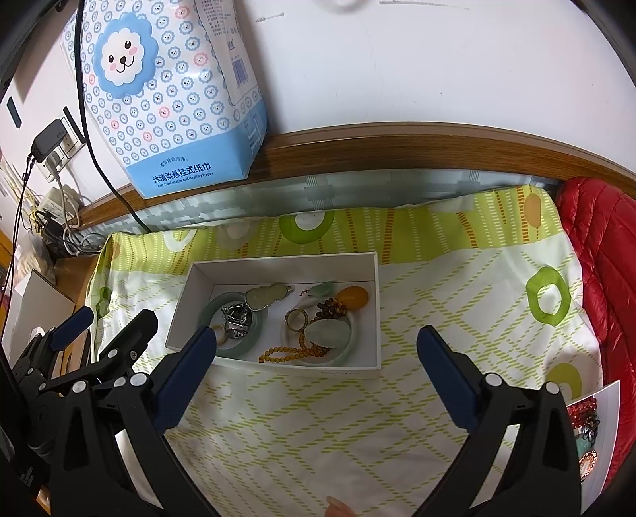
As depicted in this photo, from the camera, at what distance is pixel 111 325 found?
0.26 metres

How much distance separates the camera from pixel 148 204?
29.2 cm

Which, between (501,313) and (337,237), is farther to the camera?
(337,237)

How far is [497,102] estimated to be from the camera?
0.16m

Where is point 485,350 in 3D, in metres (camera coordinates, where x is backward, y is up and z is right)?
(-0.163, -0.078, 0.146)

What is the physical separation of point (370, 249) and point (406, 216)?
5.6cm

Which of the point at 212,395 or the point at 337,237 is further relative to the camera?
the point at 337,237

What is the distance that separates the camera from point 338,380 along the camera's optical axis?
182mm

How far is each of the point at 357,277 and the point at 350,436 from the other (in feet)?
0.45

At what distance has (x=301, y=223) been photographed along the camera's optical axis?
274mm

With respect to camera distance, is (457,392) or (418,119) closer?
(457,392)

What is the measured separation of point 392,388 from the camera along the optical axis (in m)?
0.17

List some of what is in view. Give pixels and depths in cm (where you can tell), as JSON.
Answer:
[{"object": "ring", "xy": [296, 318]}, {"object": "amber bead string", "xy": [294, 352]}, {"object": "pale jade pendant", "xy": [266, 296], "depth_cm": 23.5}, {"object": "green patterned cloth", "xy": [457, 302], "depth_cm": 19.2}, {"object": "amber stone", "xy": [352, 296], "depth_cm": 20.9}, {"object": "white open box", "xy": [365, 331], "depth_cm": 20.1}]

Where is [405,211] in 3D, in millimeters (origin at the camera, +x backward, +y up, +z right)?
(-252, 54, 99)

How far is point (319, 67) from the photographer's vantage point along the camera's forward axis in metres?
0.18

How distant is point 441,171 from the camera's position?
0.23 metres

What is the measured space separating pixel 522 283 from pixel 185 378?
0.930ft

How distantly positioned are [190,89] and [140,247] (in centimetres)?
29.1
